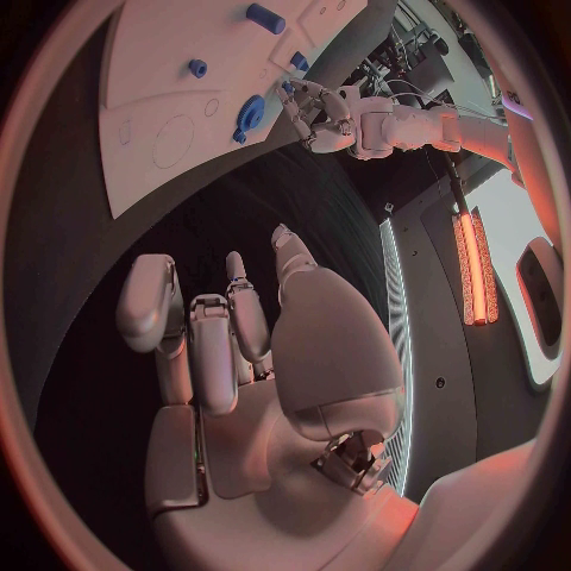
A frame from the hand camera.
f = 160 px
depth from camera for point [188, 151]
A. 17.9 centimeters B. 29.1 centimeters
A
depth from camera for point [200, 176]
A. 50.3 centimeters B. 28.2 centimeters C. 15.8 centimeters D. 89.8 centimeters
B
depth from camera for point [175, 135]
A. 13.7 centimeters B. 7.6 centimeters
A
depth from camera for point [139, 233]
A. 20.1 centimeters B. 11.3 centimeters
A
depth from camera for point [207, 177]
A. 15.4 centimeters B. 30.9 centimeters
B
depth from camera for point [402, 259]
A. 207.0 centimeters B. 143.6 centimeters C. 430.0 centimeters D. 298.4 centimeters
A
